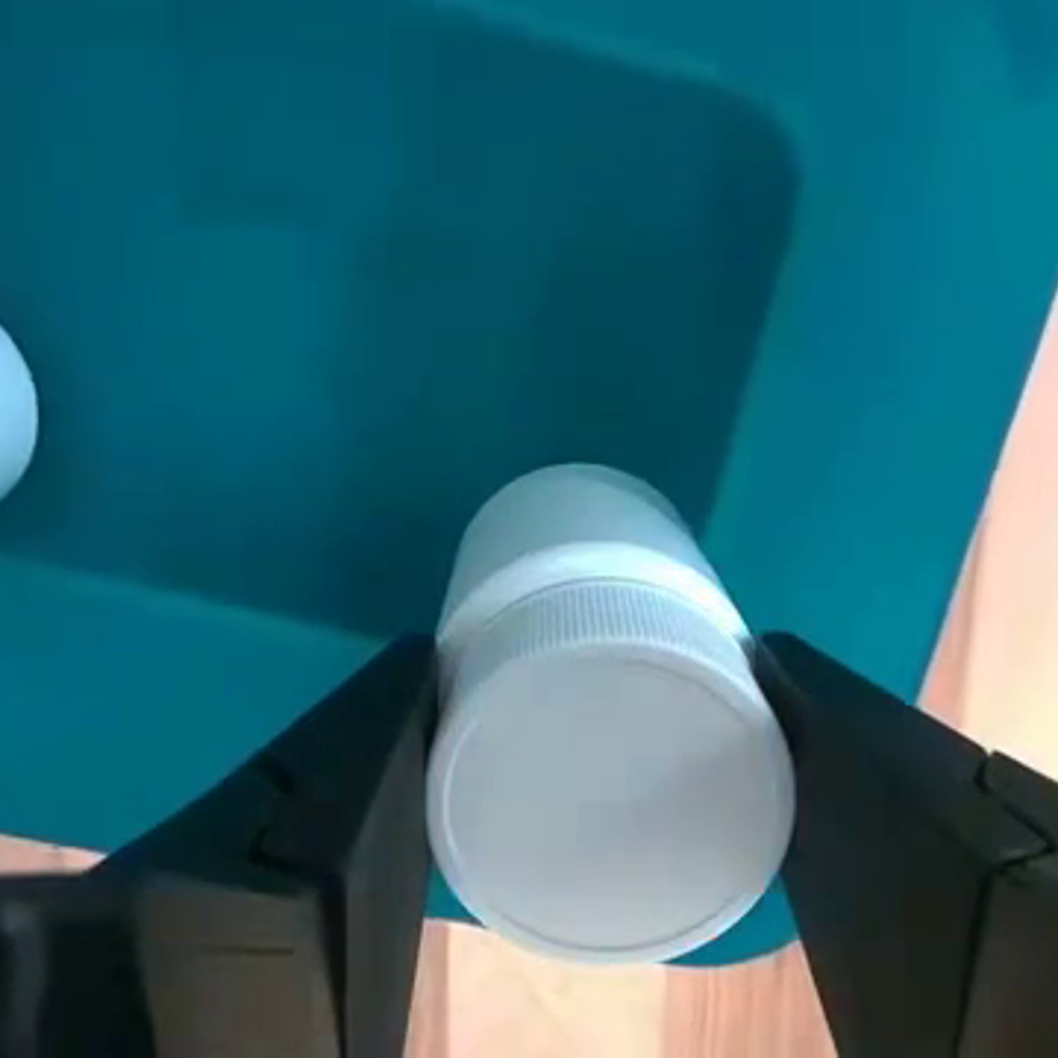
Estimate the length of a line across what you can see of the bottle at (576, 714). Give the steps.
Physical size: about 3.0 cm
Opposite edges: (439, 714), (771, 714)
Apparent size = 771 - 439 = 332 px
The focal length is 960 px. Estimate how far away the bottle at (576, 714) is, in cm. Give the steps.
Depth = focal length * physical size / apparent size = 960 * 3.0 / 332 = 8.7 cm
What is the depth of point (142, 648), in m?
0.173
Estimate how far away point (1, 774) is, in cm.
17.5
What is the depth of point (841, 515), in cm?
17.6
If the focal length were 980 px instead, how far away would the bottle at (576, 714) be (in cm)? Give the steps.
Depth = focal length * physical size / apparent size = 980 * 3.0 / 332 = 8.9 cm
